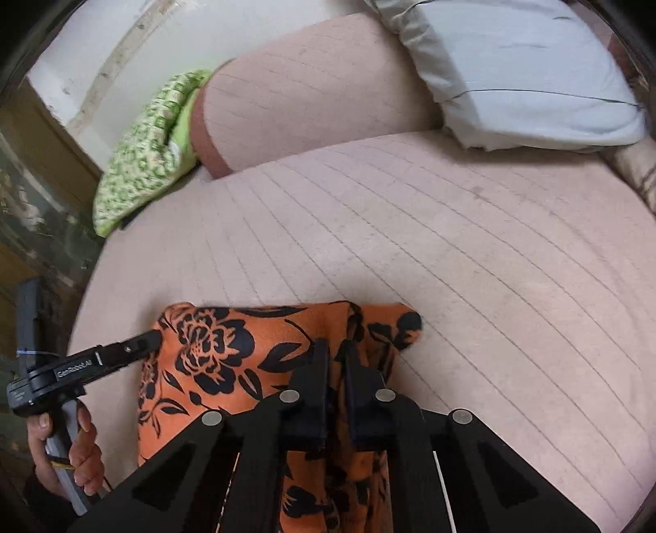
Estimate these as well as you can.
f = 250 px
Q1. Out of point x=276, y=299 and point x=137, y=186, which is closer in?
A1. Point x=276, y=299.

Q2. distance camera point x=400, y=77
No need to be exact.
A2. 283 mm.

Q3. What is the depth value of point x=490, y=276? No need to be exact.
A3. 182 mm.

